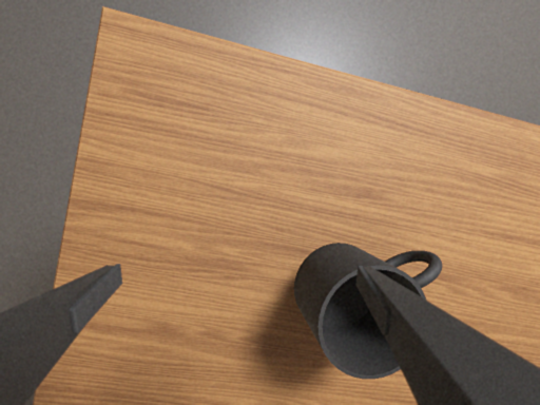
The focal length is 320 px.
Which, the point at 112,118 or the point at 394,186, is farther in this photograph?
the point at 394,186

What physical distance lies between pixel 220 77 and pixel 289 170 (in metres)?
0.100

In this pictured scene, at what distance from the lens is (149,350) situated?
11.40 inches

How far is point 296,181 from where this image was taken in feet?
0.973

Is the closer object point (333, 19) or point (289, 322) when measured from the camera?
point (289, 322)

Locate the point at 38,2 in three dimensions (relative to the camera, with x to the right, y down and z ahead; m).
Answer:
(-0.688, -0.594, 0.963)

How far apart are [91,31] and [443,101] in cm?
107.2

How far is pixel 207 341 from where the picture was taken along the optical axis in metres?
0.296

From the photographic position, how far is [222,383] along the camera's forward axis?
30.1 cm

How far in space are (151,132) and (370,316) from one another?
10.16 inches

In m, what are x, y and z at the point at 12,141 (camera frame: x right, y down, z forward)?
(-0.781, -0.184, 0.982)

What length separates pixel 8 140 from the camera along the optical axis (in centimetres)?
98.1

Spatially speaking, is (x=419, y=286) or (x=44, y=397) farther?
(x=44, y=397)

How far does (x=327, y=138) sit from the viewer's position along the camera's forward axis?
0.297m

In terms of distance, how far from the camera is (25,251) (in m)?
1.012

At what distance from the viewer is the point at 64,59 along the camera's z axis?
0.985 meters

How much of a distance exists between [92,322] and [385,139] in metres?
0.310

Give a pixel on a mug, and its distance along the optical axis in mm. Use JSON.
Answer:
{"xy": [348, 307], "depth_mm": 309}
